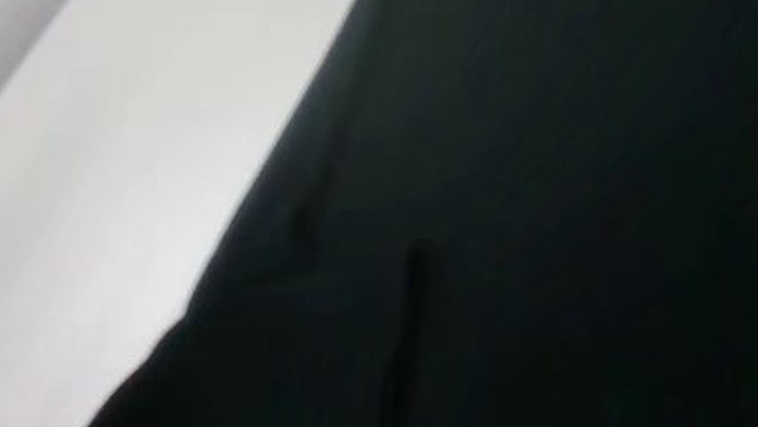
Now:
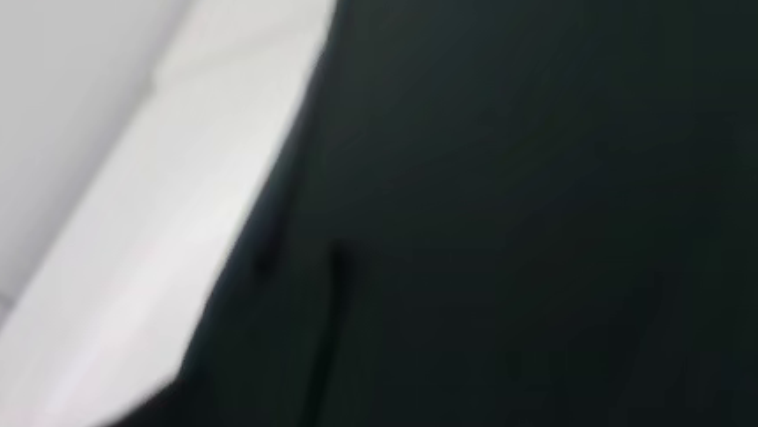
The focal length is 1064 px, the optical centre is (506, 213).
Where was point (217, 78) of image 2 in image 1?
[195, 5]
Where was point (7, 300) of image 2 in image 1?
out of view
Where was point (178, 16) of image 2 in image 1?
out of view
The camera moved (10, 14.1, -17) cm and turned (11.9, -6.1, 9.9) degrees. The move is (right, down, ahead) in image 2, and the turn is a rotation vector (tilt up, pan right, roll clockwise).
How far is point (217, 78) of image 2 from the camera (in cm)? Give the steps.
In image 1: (195, 5)
Lens distortion: small
With the camera's turn undone = (195, 5) rotated by (-11.9, 6.1, -9.9) degrees = (307, 275)
Shift in y = 275 - 78 = 197 px
Pixels from centre = 275 - 213 = 62 px
Depth = (focal length * move down - pixels from centre * move ahead) / shift = (1064 * 14.1 - 62 * (-17)) / 197 = (15002.4 - (-1054)) / 197 = 16056.4 / 197 = 81.5 cm
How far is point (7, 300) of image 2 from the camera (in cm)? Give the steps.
In image 1: out of view, so can't triangulate
Estimated depth: about 89.0 cm
